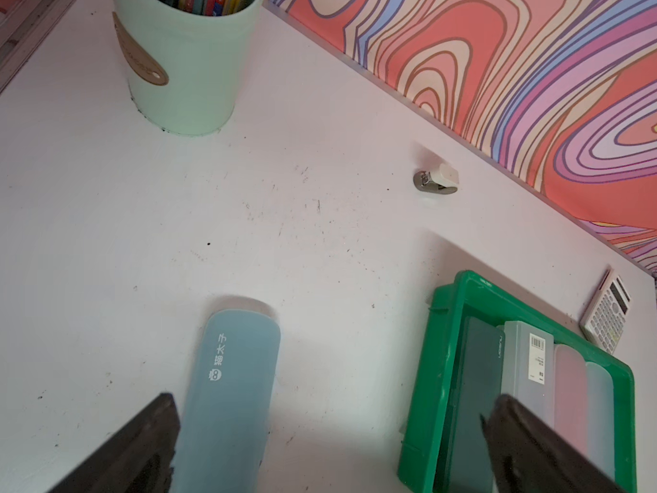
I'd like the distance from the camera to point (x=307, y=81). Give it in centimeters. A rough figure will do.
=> 42 cm.
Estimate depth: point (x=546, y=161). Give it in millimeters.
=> 560 mm.
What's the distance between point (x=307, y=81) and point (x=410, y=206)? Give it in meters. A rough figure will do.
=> 0.21 m.
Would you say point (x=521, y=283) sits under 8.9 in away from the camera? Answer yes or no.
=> No.
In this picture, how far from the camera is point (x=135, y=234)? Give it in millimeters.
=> 308 mm.
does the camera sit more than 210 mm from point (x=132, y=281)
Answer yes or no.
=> Yes.
